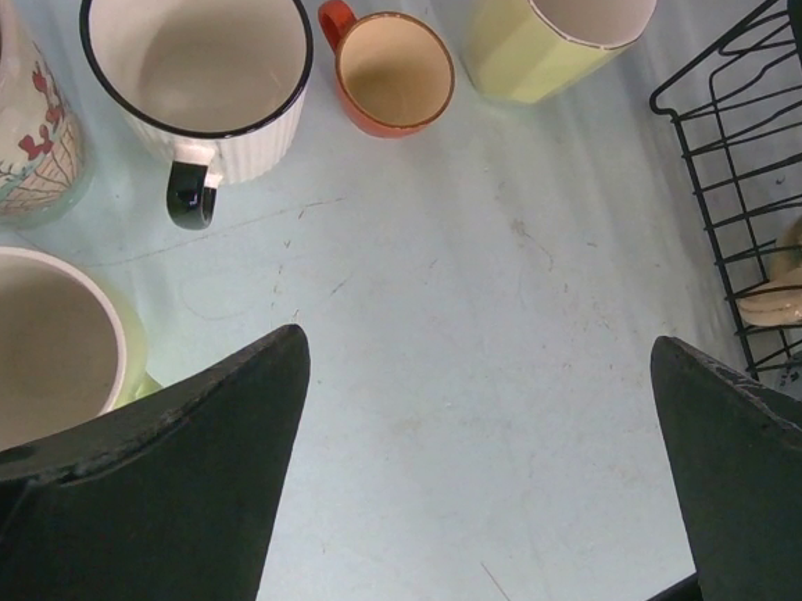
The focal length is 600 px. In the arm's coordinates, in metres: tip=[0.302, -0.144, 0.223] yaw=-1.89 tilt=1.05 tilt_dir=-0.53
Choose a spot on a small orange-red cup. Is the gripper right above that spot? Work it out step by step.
Small orange-red cup: pixel (393, 71)
Going straight down, the gripper lands at: (353, 354)
Error right in the image ≈ 0.015 m
Error up in the image ≈ 0.165 m
Image right, in the arm's axes = (cos(yaw), sin(yaw)) = (cos(-1.89), sin(-1.89)) = (-0.314, -0.949)
Image up, in the arm's axes = (-sin(yaw), cos(yaw)) = (0.949, -0.314)
Move = error right × image right + error up × image up = 0.015 × (-0.314, -0.949) + 0.165 × (0.949, -0.314) = (0.152, -0.066) m
Goal = tip + move = (0.302, -0.144) + (0.152, -0.066) = (0.454, -0.210) m
Distance to move = √(0.152² + (-0.066)²) = 0.166 m
Lined up (within 0.02 m)? 0.166 ≥ 0.02, so no
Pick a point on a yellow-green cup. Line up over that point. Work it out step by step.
Yellow-green cup: pixel (3, 361)
Going straight down, the gripper lands at: (353, 354)
Error right in the image ≈ -0.166 m
Error up in the image ≈ -0.003 m
Image right, in the arm's axes = (cos(yaw), sin(yaw)) = (cos(-1.89), sin(-1.89)) = (-0.314, -0.949)
Image up, in the arm's axes = (-sin(yaw), cos(yaw)) = (0.949, -0.314)
Move = error right × image right + error up × image up = -0.166 × (-0.314, -0.949) + (-0.003) × (0.949, -0.314) = (0.049, 0.158) m
Goal = tip + move = (0.302, -0.144) + (0.049, 0.158) = (0.351, 0.014) m
Distance to move = √(0.049² + 0.158²) = 0.165 m
Lined up before moving (within 0.02 m)? 0.165 ≥ 0.02, so no
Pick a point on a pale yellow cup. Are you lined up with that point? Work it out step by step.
Pale yellow cup: pixel (559, 6)
Going straight down, the gripper lands at: (353, 354)
Error right in the image ≈ 0.105 m
Error up in the image ≈ 0.202 m
Image right, in the arm's axes = (cos(yaw), sin(yaw)) = (cos(-1.89), sin(-1.89)) = (-0.314, -0.949)
Image up, in the arm's axes = (-sin(yaw), cos(yaw)) = (0.949, -0.314)
Move = error right × image right + error up × image up = 0.105 × (-0.314, -0.949) + 0.202 × (0.949, -0.314) = (0.159, -0.163) m
Goal = tip + move = (0.302, -0.144) + (0.159, -0.163) = (0.461, -0.307) m
Distance to move = √(0.159² + (-0.163)²) = 0.228 m
Lined up (within 0.02 m)? 0.228 ≥ 0.02, so no
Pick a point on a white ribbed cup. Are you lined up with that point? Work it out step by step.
White ribbed cup: pixel (197, 40)
Going straight down, the gripper lands at: (353, 354)
Error right in the image ≈ -0.090 m
Error up in the image ≈ 0.165 m
Image right, in the arm's axes = (cos(yaw), sin(yaw)) = (cos(-1.89), sin(-1.89)) = (-0.314, -0.949)
Image up, in the arm's axes = (-sin(yaw), cos(yaw)) = (0.949, -0.314)
Move = error right × image right + error up × image up = -0.090 × (-0.314, -0.949) + 0.165 × (0.949, -0.314) = (0.185, 0.034) m
Goal = tip + move = (0.302, -0.144) + (0.185, 0.034) = (0.487, -0.110) m
Distance to move = √(0.185² + 0.034²) = 0.188 m
Lined up (within 0.02 m)? 0.188 ≥ 0.02, so no
